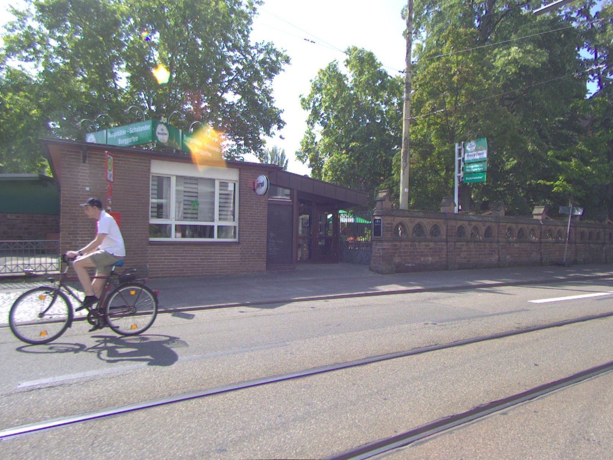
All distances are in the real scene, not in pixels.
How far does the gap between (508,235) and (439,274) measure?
675 cm

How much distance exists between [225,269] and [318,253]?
4.87 meters

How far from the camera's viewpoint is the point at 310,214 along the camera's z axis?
15.0m

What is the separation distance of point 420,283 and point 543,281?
551 cm

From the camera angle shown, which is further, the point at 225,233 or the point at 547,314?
the point at 225,233

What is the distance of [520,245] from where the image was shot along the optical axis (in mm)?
18603

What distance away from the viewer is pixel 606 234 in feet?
78.7

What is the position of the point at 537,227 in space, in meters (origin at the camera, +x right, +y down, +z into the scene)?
(11.48, -0.12, 19.31)

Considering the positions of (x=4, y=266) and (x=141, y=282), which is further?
(x=4, y=266)

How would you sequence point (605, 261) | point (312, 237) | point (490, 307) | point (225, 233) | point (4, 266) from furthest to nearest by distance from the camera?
point (605, 261) → point (312, 237) → point (225, 233) → point (4, 266) → point (490, 307)

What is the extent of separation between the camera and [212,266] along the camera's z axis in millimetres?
11348

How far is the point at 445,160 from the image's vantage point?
18441mm

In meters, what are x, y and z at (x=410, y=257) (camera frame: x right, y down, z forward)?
(3.89, 0.98, 14.39)

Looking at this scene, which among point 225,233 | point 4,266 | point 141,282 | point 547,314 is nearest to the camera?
point 141,282

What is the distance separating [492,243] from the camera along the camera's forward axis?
681 inches

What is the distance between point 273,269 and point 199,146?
14.9ft

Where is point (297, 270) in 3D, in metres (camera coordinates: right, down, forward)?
(-0.30, 1.29, 12.42)

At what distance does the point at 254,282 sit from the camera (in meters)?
10.0

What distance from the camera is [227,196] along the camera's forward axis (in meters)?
12.1

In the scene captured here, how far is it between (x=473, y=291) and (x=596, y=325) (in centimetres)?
392

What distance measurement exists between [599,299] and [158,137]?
11.9m

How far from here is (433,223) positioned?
15.4 meters

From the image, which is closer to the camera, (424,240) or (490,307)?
(490,307)
